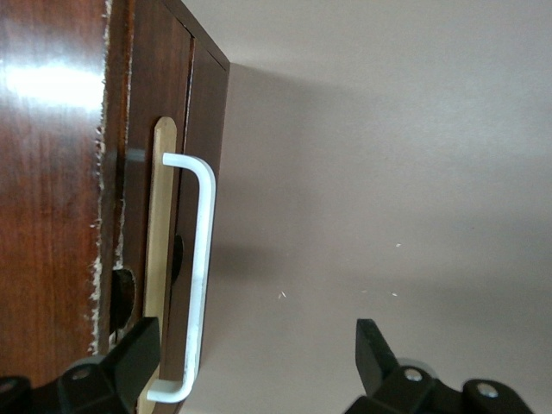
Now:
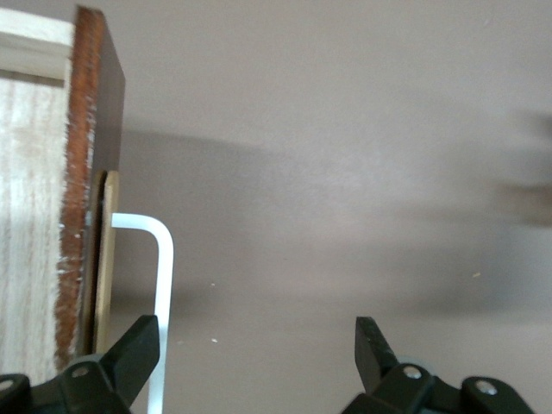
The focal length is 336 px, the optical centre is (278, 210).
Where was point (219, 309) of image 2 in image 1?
[404, 267]
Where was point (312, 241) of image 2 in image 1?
[507, 211]
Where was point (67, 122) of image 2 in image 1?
moved
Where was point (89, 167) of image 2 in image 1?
moved
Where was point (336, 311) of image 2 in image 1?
[526, 285]
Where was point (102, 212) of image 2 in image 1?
moved
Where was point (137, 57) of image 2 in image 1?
[348, 27]
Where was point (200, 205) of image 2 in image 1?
[396, 169]
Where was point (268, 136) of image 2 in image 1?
[472, 100]
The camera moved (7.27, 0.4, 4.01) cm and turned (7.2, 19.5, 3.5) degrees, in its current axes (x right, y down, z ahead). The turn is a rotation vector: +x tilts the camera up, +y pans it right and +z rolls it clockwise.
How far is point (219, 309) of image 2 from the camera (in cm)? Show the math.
Same point in image 1: (404, 267)
Lens distortion: small
With the camera's turn undone = (404, 267) rotated by (-7.2, -19.5, -3.5) degrees = (290, 302)
Shift in x = 290 - 219 = 71 px
Pixels from centre = 290 - 278 = 12 px
Depth = (focal length · move right - pixels from centre · move ahead) / shift = (336 · 7.27 - 12 · 4.01) / 71 = (2442.72 - 48.12) / 71 = 2394.6 / 71 = 33.7 cm
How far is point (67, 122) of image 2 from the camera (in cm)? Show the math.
Same point in image 1: it moved, so can't triangulate
Estimated depth ≈ 12.2 cm
